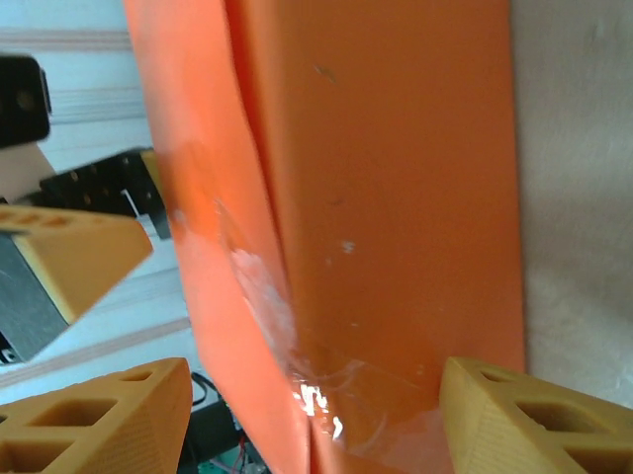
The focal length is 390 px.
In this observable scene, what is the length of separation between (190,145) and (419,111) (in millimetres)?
76

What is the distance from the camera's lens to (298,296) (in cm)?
8.4

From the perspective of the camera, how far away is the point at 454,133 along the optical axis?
93mm

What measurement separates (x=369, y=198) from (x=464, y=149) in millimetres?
29

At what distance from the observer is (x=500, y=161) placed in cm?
10.1

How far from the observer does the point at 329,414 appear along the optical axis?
89 millimetres

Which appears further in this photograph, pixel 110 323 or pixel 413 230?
pixel 110 323

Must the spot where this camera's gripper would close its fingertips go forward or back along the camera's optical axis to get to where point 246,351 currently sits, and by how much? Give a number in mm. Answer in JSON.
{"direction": "forward", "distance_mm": 31}

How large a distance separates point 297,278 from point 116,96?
2.239ft

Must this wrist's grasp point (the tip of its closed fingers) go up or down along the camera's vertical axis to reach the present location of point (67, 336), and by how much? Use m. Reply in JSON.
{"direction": "down", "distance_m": 0.147}

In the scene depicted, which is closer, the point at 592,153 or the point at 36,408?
the point at 36,408

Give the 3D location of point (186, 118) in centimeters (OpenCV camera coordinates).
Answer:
(-4.0, -3.7, 12.3)

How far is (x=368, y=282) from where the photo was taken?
0.290ft

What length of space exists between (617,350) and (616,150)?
0.049 meters

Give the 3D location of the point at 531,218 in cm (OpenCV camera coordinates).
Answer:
(6.0, -0.4, 10.7)

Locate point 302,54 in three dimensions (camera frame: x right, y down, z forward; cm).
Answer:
(-0.2, -3.5, 7.5)

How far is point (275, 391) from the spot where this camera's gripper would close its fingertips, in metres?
0.022

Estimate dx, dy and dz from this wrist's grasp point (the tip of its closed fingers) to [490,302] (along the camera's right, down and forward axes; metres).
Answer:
(0.047, -0.015, 0.011)

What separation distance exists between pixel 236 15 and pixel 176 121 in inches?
2.75

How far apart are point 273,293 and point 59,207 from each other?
0.176 meters

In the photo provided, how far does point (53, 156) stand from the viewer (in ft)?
2.011

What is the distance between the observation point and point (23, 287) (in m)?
0.135

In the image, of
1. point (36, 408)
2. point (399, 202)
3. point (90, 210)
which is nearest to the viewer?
point (36, 408)

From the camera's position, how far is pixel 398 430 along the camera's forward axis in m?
0.097

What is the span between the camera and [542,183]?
0.334ft

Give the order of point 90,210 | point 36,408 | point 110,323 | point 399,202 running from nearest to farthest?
point 36,408 → point 399,202 → point 90,210 → point 110,323

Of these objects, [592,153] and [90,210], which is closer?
[592,153]
